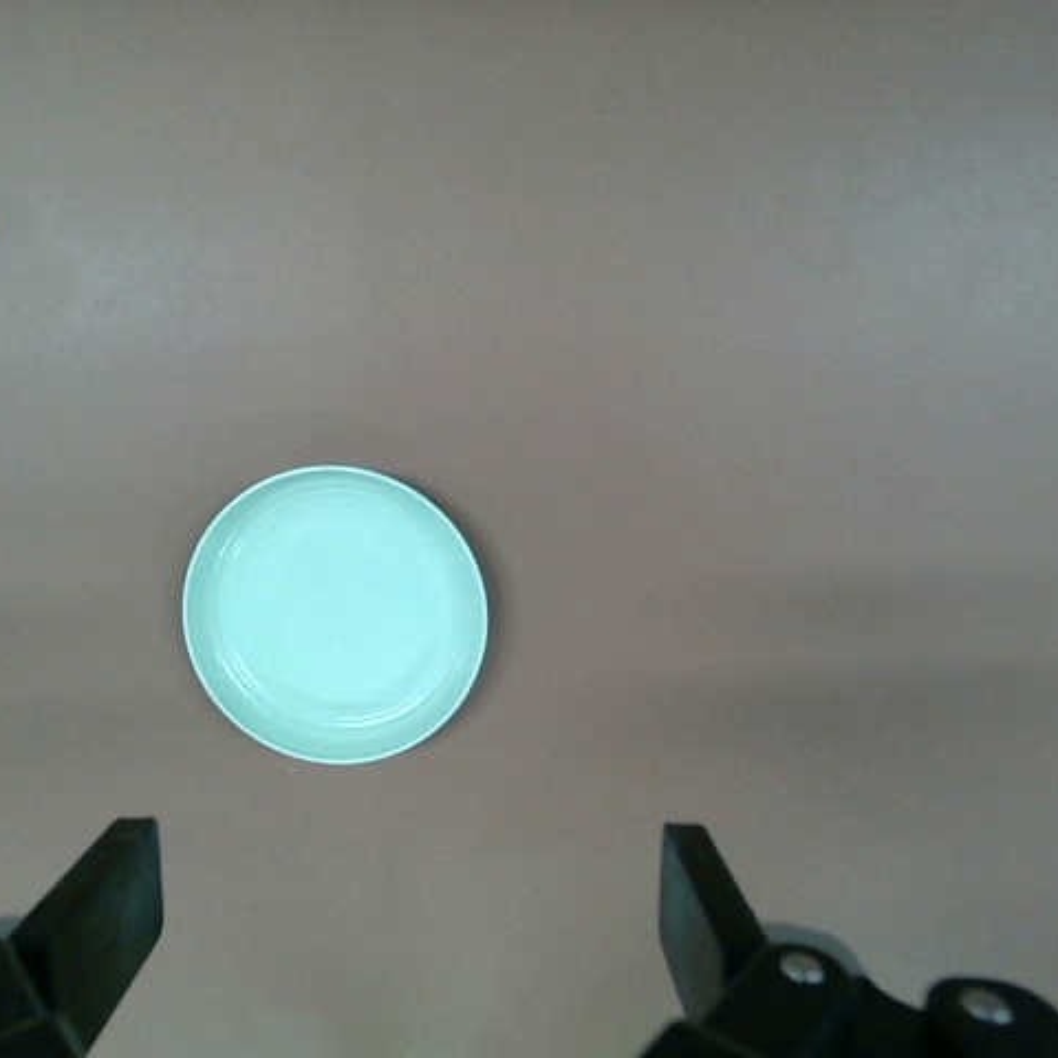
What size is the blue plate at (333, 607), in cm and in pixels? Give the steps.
Physical span ≈ 19.8 cm
Edges: (184, 616), (486, 616)
Span in pixels = 486 − 184 = 302 px
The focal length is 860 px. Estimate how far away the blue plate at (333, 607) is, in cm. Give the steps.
Distance from the camera = focal length × physical span / span in pixels = 860 × 19.8 / 302 = 56.4 cm
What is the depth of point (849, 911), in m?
0.602
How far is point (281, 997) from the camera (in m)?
0.628
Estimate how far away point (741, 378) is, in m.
0.545
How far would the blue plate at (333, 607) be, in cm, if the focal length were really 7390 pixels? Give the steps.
Distance from the camera = focal length × physical span / span in pixels = 7390 × 19.8 / 302 = 484.5 cm
